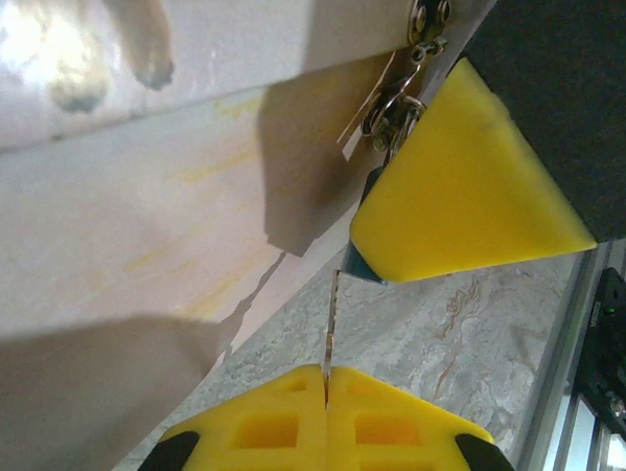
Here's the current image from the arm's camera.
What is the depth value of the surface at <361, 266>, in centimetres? 8.9 centimetres
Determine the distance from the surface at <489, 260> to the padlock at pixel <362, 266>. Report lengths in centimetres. 2.7 centimetres
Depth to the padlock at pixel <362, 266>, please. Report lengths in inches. 3.5 inches
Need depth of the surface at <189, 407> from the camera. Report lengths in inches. 6.6 inches
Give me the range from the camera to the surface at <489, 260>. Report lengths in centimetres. 6.9 centimetres
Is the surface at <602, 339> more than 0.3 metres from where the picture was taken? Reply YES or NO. YES
